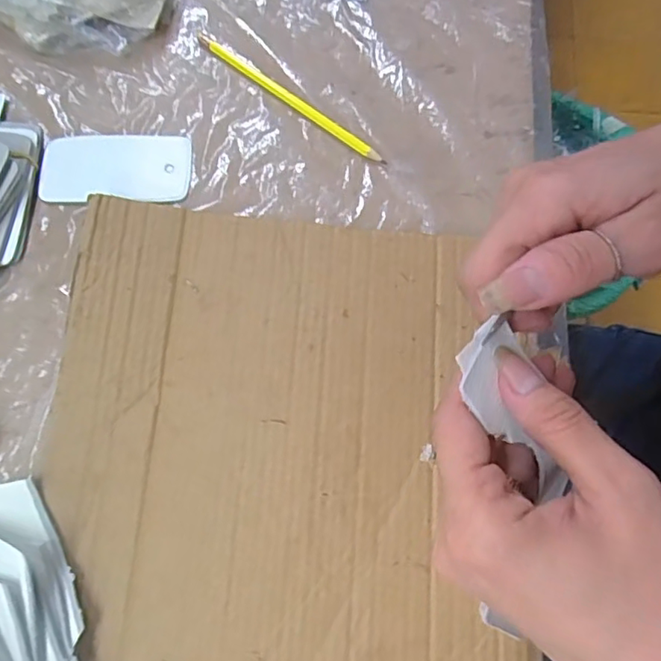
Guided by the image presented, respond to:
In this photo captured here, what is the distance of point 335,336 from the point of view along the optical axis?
0.350 meters

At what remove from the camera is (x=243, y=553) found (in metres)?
0.317

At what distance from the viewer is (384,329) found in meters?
0.352

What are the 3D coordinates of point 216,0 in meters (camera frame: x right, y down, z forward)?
(-0.088, -0.255, 0.430)

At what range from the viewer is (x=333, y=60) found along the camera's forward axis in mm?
415

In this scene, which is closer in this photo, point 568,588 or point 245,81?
point 568,588

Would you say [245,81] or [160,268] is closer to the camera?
[160,268]

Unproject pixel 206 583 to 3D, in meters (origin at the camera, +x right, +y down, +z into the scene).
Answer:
(-0.070, 0.142, 0.313)

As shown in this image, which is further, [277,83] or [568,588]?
[277,83]

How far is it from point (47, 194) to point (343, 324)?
0.742ft

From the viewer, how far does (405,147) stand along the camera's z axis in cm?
39.0

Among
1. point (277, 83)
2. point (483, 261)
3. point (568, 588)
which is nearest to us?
point (568, 588)

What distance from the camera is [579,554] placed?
0.164 meters

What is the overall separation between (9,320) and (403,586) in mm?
296

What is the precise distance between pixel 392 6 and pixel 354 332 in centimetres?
26.3

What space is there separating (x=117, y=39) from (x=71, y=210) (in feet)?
0.447

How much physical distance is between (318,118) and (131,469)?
266 mm

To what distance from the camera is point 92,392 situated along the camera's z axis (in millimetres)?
342

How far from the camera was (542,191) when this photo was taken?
7.95 inches

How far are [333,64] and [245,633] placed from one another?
1.258 ft

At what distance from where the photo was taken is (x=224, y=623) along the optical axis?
30.9cm

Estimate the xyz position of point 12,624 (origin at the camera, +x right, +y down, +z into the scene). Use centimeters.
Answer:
(-16.5, 15.2, 28.8)

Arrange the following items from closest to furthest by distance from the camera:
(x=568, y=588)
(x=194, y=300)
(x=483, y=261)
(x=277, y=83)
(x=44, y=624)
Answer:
1. (x=568, y=588)
2. (x=483, y=261)
3. (x=44, y=624)
4. (x=194, y=300)
5. (x=277, y=83)
